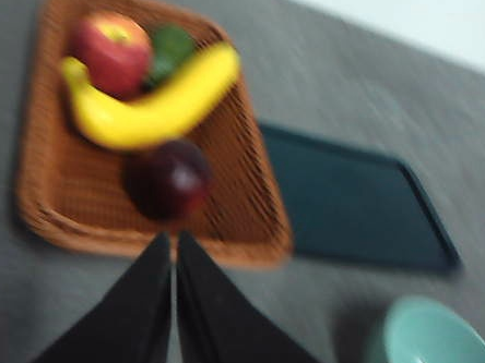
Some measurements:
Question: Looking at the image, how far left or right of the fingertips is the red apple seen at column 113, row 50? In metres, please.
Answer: left: 0.050 m

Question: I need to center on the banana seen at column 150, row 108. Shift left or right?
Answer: left

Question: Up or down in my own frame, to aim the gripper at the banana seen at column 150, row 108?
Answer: down

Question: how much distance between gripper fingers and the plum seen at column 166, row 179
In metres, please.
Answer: 0.231 m

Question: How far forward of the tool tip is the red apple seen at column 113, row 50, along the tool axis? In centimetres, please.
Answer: 28.8 cm

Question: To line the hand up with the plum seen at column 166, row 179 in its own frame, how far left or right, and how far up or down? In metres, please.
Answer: left: 0.006 m and down: 0.088 m

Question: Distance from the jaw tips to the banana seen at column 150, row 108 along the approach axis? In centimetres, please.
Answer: 28.0 cm

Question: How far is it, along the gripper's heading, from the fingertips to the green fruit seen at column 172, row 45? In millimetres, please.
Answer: 353 mm

